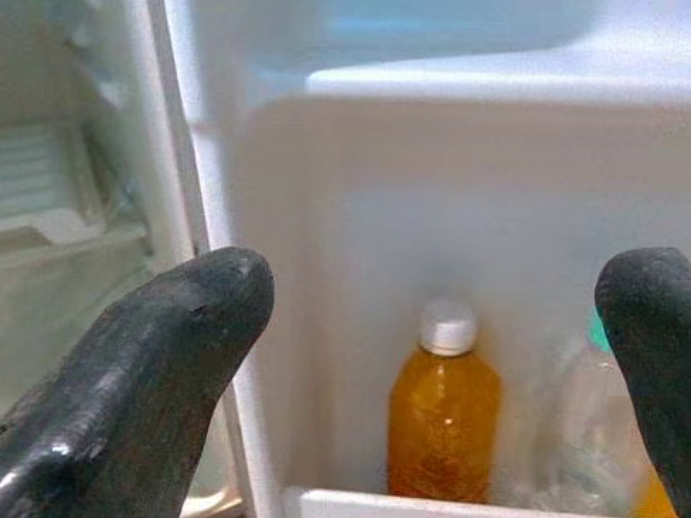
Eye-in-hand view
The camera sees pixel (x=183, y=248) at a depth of 32.1 centimeters.
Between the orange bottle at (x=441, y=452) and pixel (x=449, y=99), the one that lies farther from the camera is the orange bottle at (x=441, y=452).
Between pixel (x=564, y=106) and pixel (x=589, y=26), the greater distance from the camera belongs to pixel (x=589, y=26).
